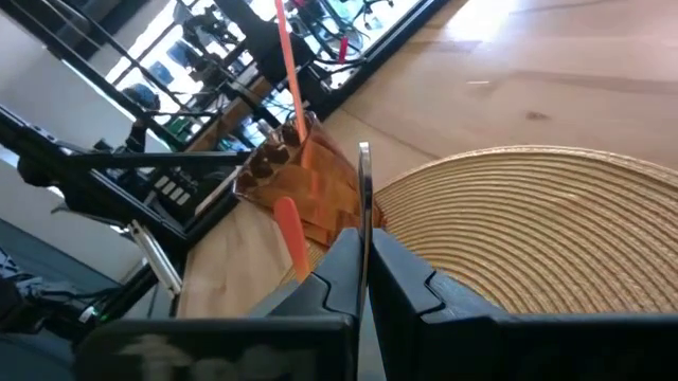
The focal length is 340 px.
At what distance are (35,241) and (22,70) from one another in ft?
5.20

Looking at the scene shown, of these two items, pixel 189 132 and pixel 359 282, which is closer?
pixel 359 282

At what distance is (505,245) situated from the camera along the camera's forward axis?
0.22 m

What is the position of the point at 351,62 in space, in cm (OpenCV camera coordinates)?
(2.8, -22.6, 62.3)

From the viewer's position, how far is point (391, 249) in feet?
0.29

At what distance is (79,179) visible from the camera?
20.49 inches

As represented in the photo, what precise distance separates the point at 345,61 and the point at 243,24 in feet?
0.61

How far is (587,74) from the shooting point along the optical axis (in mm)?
266

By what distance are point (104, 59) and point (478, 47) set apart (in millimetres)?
4316

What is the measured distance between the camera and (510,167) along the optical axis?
254 millimetres

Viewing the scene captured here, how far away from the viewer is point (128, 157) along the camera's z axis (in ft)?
1.77

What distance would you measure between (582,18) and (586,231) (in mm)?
240

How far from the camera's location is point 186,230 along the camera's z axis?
63.9 centimetres

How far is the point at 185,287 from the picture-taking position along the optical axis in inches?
20.41

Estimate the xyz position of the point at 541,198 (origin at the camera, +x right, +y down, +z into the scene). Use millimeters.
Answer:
(131, 6, 219)

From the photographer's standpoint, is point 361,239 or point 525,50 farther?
point 525,50

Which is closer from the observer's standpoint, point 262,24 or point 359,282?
point 359,282
